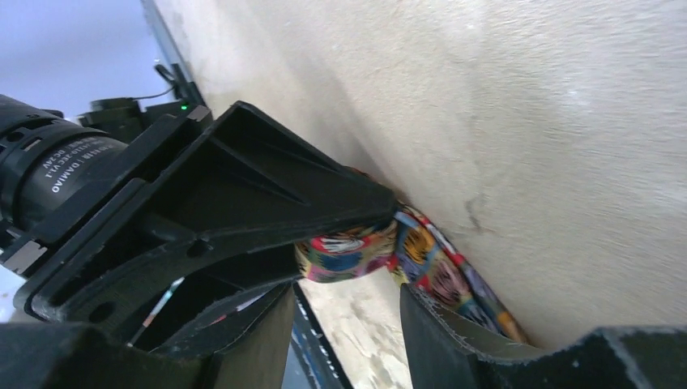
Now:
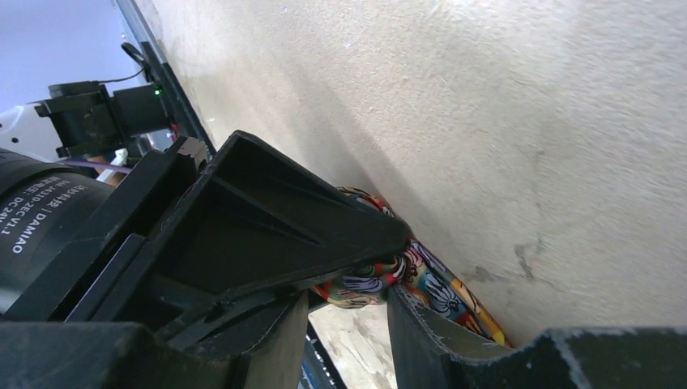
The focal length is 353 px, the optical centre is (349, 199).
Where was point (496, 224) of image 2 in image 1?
[450, 185]
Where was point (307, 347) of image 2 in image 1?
[313, 341]
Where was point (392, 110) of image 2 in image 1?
[370, 98]
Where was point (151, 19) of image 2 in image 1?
[181, 43]
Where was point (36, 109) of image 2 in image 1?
[80, 120]
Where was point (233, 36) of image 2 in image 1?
[248, 50]
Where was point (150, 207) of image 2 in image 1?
moved
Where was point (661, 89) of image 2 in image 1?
[541, 54]
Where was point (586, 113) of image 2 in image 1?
[499, 80]
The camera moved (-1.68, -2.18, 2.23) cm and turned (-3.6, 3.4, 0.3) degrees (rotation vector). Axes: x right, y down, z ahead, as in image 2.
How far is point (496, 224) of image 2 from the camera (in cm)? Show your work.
In image 1: (450, 185)
Lens distortion: small
With the camera's turn undone = (450, 185) rotated by (3.6, -3.4, -0.3) degrees = (428, 163)
Disparity in x = 428 - 496 = -68 px
Pixels from centre = 428 - 349 = 79 px
Depth = (focal length * move right - pixels from centre * move ahead) / disparity = (353 * (-1.68) - 79 * 2.23) / (-68) = (-593.04 - 176.17) / (-68) = -769.21 / (-68) = 11.3 cm
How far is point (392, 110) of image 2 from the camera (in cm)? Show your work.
In image 1: (370, 98)
Lens distortion: small
With the camera's turn undone = (370, 98) rotated by (3.6, -3.4, -0.3) degrees = (349, 74)
Disparity in x = 349 - 392 = -43 px
Pixels from centre = 349 - 349 = 0 px
Depth = (focal length * move right - pixels from centre * move ahead) / disparity = (353 * (-1.68) - 0 * 2.23) / (-43) = (-593.04 - 0) / (-43) = -593.04 / (-43) = 13.8 cm
